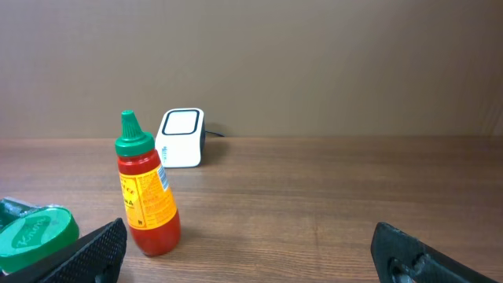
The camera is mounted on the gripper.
<question>Please say whether the green-capped container at (42, 232) lies to the right of the robot's hand.
Options: Yes | No</question>
<answer>No</answer>
<question>How far across, left or right, is the white barcode scanner from the jaws?
Options: 14.0cm to the left | 14.0cm to the right</question>
<answer>14.0cm to the left</answer>
<question>Along the approach vector, what's the offset from the TCP to the green-capped container at (42, 232)?
Options: 23.9cm | 2.8cm | 5.7cm | 11.7cm</question>
<answer>11.7cm</answer>
<question>Could you estimate how far the white barcode scanner is from the camera?
Options: 94.8cm | 51.4cm</question>
<answer>51.4cm</answer>
